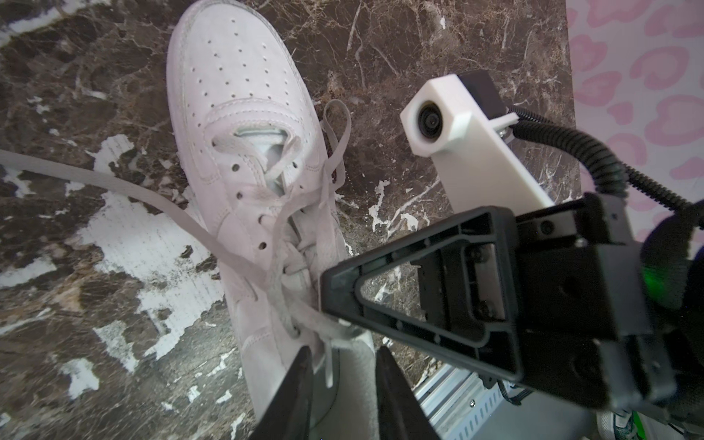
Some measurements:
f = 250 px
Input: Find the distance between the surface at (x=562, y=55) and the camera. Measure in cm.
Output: 39.8cm
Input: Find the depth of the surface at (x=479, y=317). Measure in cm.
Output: 10.2cm
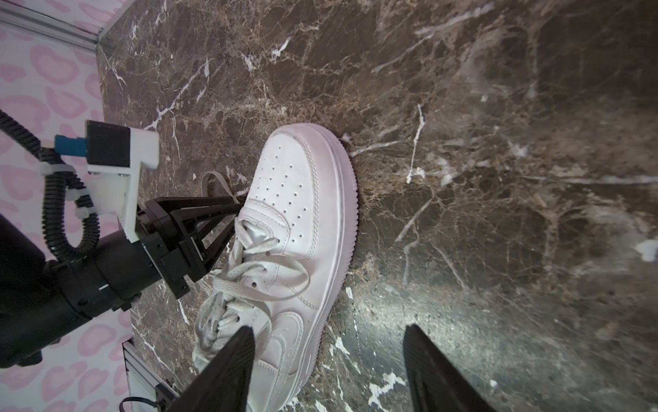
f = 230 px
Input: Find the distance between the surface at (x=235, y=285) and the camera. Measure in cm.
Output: 18.6cm
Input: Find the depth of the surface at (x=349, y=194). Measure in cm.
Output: 19.3cm
